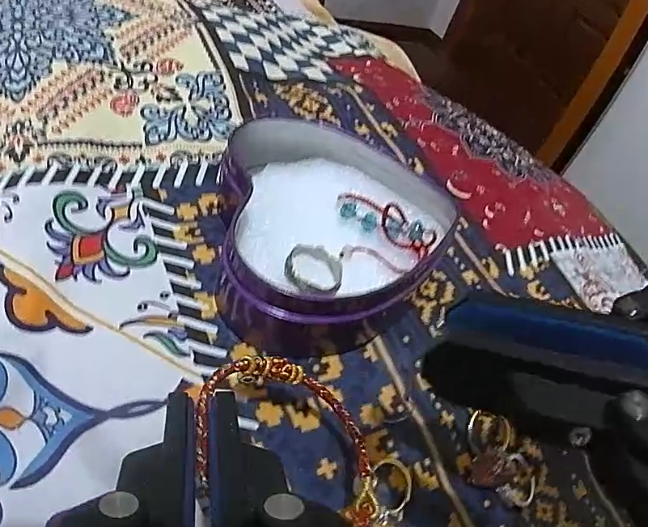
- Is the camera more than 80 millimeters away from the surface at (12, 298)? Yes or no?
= Yes
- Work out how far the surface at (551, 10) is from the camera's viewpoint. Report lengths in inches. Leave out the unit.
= 61.6
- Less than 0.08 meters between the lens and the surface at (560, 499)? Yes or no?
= No
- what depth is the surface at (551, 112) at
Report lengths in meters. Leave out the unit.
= 1.676
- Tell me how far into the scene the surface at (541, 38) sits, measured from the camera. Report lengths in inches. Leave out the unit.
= 64.4
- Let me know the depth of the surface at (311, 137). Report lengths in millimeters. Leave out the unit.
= 218
